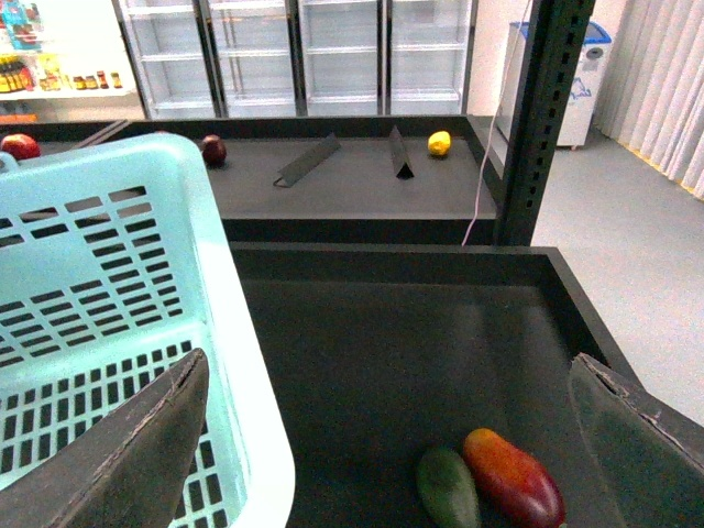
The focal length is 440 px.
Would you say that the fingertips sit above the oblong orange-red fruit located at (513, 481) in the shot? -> Yes.
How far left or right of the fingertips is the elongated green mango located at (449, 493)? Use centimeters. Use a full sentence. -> Taken left-right from the claw, the elongated green mango located at (449, 493) is located 9.0 centimeters to the right.
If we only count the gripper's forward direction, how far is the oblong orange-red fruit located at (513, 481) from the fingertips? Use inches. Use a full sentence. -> Projected onto the approach axis, the distance from the fingertips to the oblong orange-red fruit located at (513, 481) comes to 8.1 inches.
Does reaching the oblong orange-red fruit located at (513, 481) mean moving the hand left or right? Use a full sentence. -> To line up with the oblong orange-red fruit located at (513, 481), the gripper must shift right.
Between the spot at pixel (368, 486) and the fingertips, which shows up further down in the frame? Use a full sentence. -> In the frame, the spot at pixel (368, 486) appears further down.
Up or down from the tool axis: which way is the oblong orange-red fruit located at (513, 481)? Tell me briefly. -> Shift down.
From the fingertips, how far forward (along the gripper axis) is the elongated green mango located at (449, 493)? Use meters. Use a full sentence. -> The remaining forward travel before the fingers are even with the elongated green mango located at (449, 493) is 0.193 meters.
